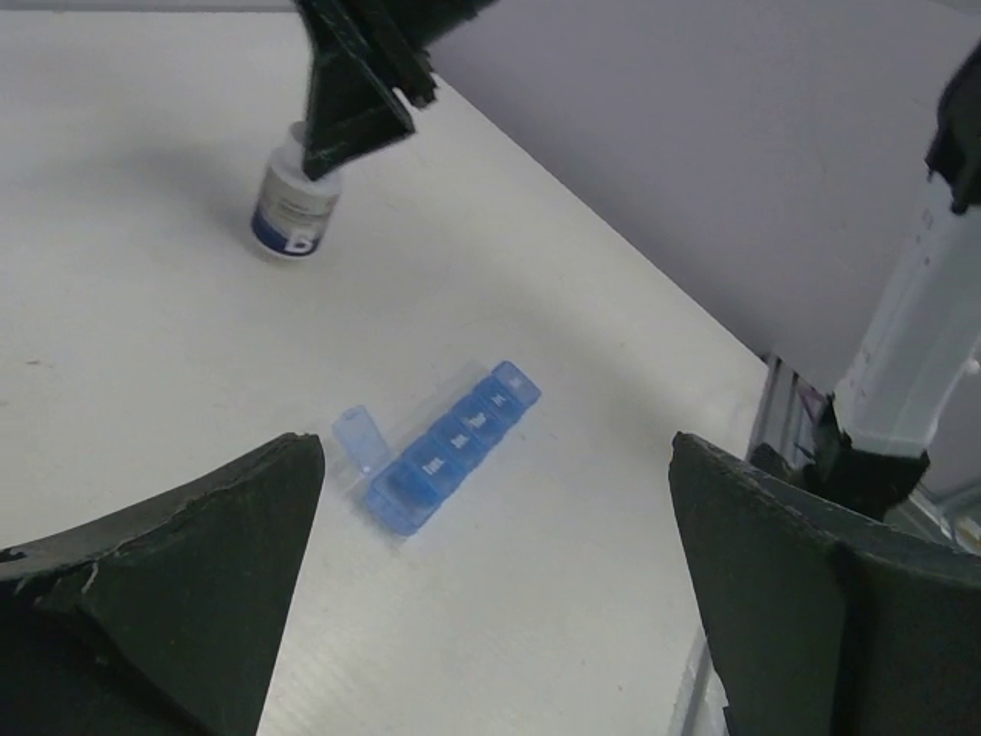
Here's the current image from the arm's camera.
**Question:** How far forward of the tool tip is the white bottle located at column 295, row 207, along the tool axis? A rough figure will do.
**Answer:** Estimated 27 cm.

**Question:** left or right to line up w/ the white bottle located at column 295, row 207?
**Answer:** I'd say left.

